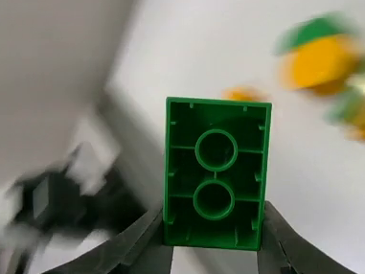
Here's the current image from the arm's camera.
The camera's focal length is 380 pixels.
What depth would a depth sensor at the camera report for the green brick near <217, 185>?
134 mm.
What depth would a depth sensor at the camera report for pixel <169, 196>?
126 mm.
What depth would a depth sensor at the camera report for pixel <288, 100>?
354 mm.
